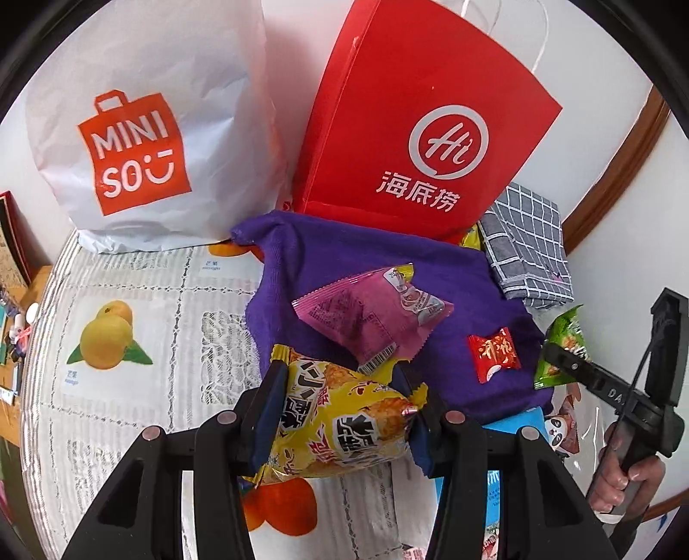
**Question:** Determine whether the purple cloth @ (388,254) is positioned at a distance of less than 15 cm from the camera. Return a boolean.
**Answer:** False

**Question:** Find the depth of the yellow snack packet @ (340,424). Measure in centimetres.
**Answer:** 8.0 cm

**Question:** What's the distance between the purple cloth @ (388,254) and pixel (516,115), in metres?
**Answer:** 0.214 m

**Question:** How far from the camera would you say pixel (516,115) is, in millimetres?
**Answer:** 164 mm

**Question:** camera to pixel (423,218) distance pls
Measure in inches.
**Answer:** 11.1 in

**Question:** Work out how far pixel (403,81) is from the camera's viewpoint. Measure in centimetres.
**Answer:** 14.5 cm

